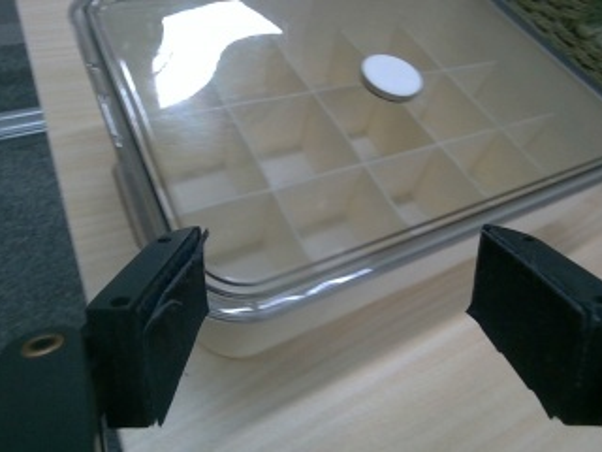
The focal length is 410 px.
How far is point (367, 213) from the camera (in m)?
0.24
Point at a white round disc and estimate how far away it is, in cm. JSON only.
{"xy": [390, 76], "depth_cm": 22.6}
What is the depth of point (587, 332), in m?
0.07
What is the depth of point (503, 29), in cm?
30.7
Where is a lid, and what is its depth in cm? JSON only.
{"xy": [332, 177], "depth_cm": 22.4}
